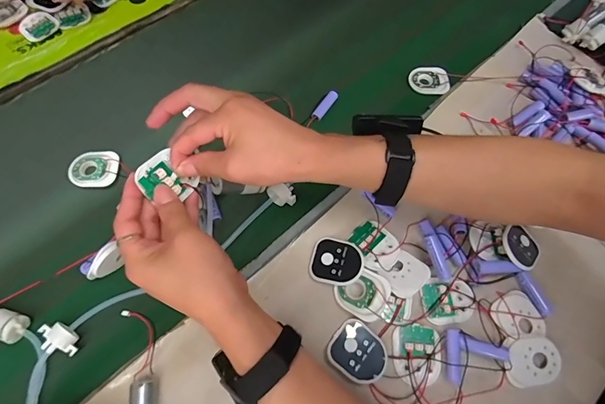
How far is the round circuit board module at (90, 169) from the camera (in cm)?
47.8
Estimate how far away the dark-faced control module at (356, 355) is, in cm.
38.8
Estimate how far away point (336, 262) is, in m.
0.413
